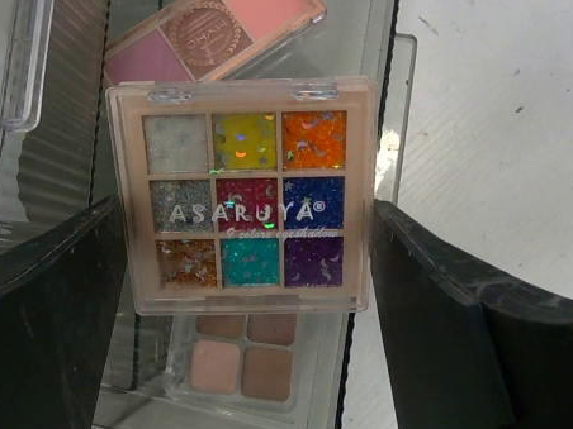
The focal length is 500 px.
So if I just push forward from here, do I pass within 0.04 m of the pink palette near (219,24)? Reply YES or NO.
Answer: YES
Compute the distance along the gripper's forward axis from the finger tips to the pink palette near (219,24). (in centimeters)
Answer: 11.2
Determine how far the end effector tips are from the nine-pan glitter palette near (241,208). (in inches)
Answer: 0.2
